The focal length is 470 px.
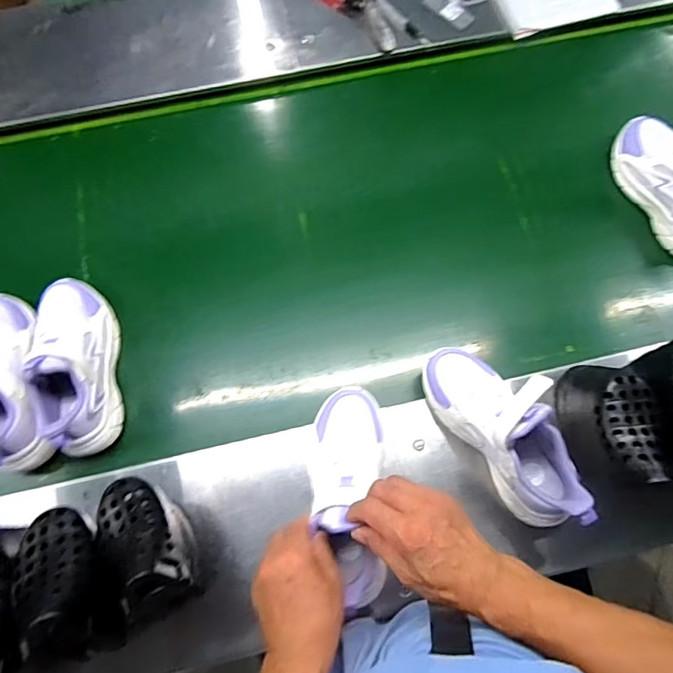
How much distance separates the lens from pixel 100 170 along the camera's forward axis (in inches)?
29.58

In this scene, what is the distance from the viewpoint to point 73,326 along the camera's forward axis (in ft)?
2.027

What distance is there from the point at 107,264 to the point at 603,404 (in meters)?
0.681

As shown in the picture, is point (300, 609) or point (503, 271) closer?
point (300, 609)

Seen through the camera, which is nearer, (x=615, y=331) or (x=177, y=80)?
(x=615, y=331)

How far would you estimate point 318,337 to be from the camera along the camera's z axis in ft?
2.272

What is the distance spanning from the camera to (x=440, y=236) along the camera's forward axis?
74.7cm

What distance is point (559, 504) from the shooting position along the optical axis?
19.71 inches

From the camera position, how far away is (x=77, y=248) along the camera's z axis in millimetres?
718

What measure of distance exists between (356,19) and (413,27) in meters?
0.097

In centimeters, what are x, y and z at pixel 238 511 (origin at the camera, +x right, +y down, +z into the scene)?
(-12.1, 21.6, 58.6)

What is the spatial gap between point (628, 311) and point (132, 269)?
732 millimetres

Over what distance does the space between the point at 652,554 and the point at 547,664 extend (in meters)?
1.062

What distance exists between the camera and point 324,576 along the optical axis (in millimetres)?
430

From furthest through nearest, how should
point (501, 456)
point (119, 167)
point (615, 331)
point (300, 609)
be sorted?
point (119, 167) → point (615, 331) → point (501, 456) → point (300, 609)

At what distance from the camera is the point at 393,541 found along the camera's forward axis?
0.402 meters

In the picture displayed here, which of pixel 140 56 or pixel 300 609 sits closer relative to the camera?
pixel 300 609

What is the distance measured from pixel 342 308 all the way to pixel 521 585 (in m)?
0.436

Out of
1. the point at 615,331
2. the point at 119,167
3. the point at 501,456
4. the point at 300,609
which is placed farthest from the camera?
the point at 119,167

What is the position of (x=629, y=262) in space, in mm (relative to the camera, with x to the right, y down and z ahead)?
(461, -116, 746)

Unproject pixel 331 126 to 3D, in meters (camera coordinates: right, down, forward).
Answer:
(-0.008, -0.336, 0.759)

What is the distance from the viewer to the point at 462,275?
73.4 centimetres

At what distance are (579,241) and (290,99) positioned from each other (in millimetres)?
501
